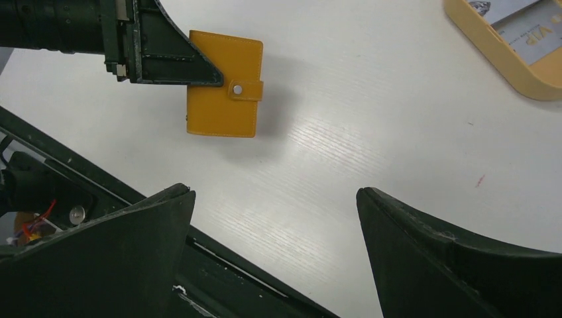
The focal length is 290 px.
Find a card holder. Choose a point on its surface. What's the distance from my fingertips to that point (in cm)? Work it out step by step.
Where the fingertips would meet: pixel (273, 192), depth ≈ 14.9 cm
Card holder: pixel (221, 106), depth ≈ 30.2 cm
Forward = object depth − fingertip depth = 30.2 − 14.9 = 15.3 cm
Right of the fingertips ≈ -5.8 cm
Down from the fingertips ≈ -7.2 cm
Straight-line distance = √(forward² + right² + down²) = √(15.3² + (-5.8)² + (-7.2)²) = 17.9 cm
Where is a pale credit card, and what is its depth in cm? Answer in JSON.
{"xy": [531, 30], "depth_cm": 32.1}
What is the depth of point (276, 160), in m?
0.381
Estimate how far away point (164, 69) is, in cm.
26.5
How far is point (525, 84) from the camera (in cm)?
30.0
